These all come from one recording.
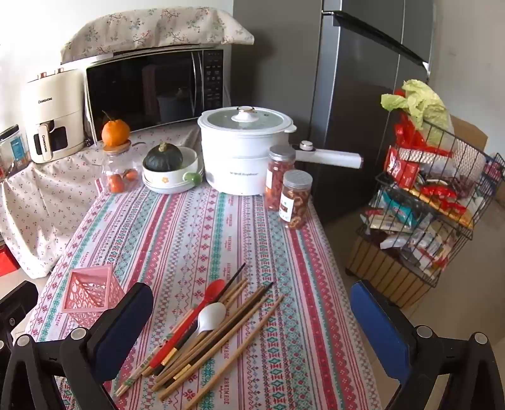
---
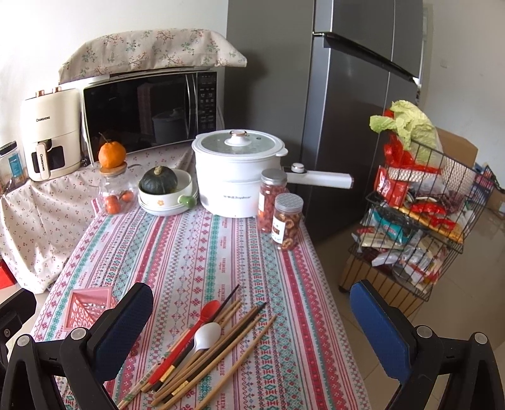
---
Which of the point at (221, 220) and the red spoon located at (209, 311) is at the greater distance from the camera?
the point at (221, 220)
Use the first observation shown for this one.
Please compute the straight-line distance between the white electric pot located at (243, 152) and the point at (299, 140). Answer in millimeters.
359 mm
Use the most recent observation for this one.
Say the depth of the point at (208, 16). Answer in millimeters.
809 mm
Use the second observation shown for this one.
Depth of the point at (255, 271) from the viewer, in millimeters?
474 mm
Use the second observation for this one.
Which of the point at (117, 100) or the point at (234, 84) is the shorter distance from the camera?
the point at (117, 100)
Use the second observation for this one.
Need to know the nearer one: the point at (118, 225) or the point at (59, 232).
the point at (118, 225)
